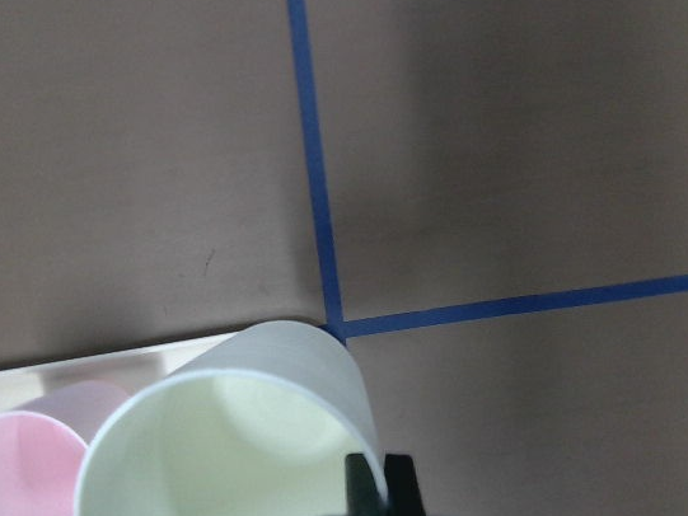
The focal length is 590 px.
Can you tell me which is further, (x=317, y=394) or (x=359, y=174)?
(x=359, y=174)

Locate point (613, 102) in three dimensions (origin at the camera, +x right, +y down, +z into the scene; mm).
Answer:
(144, -83, 318)

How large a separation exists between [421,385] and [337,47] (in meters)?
0.192

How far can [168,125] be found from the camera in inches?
12.73

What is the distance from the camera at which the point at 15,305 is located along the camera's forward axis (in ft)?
1.101

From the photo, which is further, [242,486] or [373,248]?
[373,248]

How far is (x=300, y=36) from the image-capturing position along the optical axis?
0.317m

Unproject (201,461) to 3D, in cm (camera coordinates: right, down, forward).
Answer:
(-4.9, 7.0, 20.0)

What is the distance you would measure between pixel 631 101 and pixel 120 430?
296mm

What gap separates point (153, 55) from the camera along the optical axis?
12.57 inches

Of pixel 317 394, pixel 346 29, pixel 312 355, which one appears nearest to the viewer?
pixel 317 394

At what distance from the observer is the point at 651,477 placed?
0.339m

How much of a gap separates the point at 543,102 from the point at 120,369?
0.277 m

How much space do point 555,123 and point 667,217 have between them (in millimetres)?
81

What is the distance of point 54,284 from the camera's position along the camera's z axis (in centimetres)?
33.3

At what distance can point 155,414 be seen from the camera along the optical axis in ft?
0.608

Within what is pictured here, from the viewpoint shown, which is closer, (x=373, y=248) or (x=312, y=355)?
(x=312, y=355)

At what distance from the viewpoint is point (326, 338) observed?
22.4cm

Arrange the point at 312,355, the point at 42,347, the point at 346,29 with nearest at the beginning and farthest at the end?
the point at 312,355 → the point at 346,29 → the point at 42,347

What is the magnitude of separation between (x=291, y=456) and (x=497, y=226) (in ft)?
0.577

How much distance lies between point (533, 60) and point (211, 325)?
0.227 meters

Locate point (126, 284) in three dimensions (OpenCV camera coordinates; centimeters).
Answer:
(-12.3, 1.5, 33.3)

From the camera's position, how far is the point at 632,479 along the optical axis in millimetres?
339
